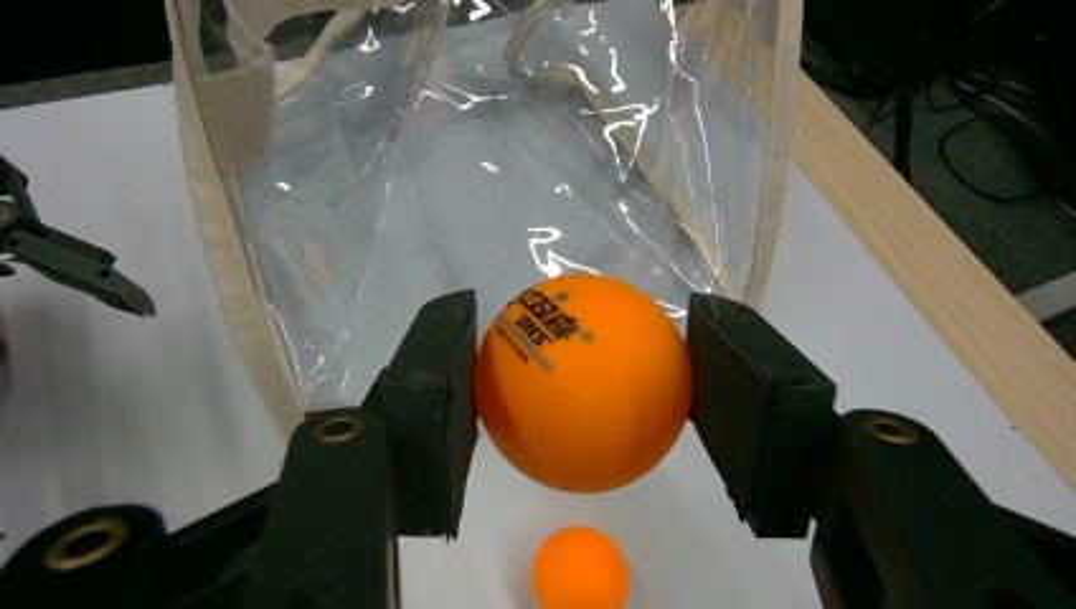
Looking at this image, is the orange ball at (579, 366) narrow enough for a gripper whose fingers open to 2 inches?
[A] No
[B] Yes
B
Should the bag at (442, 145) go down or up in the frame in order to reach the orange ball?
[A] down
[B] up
A
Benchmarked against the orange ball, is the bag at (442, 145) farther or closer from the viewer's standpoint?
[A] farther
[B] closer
A
